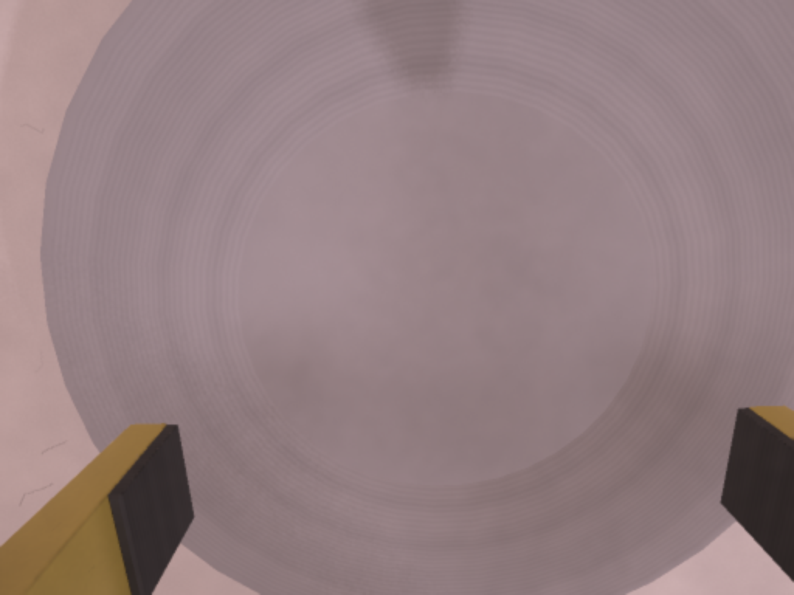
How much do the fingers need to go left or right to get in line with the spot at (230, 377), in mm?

Roughly 71 millimeters left for the spot at (230, 377).

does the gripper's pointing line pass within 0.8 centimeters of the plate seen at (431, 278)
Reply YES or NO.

NO

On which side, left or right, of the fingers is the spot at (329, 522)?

Left for the spot at (329, 522).

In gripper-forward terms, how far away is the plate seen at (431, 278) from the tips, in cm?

8 centimeters from the fingertips.

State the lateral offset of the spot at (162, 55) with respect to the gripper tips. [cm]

7 centimeters left or so.

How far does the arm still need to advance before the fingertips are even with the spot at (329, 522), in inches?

Still 3 inches.

